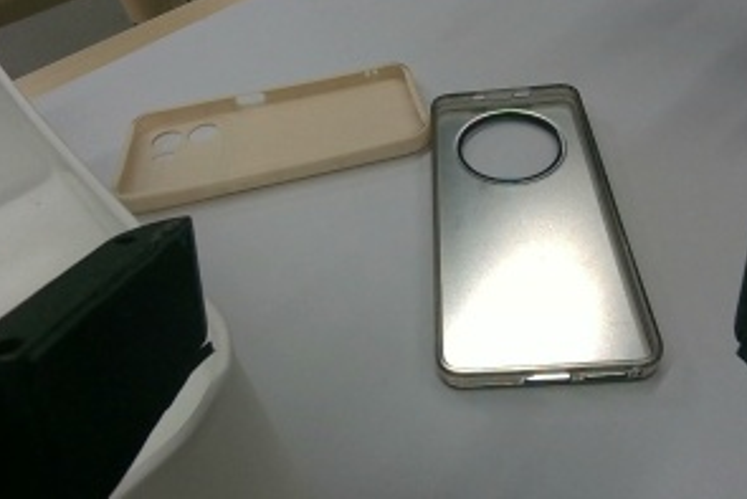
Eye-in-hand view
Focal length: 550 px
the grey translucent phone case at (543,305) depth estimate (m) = 0.22
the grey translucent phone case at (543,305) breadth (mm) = 81
